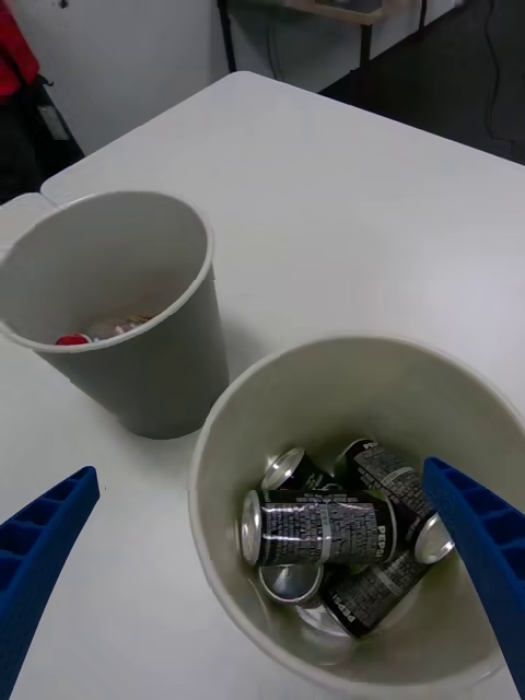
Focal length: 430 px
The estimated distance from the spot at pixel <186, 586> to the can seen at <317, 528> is 202 millimeters.
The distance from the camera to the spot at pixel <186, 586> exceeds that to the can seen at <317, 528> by 125 millimeters.
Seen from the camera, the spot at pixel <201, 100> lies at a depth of 1001 millimeters.
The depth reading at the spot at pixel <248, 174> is 813 millimeters.
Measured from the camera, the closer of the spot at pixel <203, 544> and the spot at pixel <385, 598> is the spot at pixel <203, 544>.
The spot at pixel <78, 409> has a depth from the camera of 562 millimeters.
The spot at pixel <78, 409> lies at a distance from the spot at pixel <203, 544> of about 386 millimeters.
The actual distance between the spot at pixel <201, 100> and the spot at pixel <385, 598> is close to 1056 millimeters.
